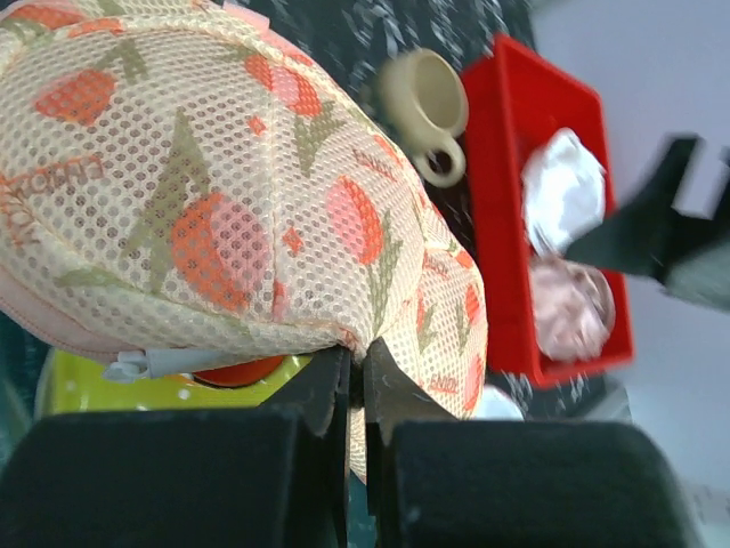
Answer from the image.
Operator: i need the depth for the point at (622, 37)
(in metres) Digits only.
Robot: 0.730
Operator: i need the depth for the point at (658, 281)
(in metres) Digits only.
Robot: 0.309
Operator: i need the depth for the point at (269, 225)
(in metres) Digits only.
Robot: 0.108
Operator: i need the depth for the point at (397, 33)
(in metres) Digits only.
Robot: 0.544
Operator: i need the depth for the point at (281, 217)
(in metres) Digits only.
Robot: 0.110
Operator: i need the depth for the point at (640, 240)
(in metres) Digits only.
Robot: 0.298
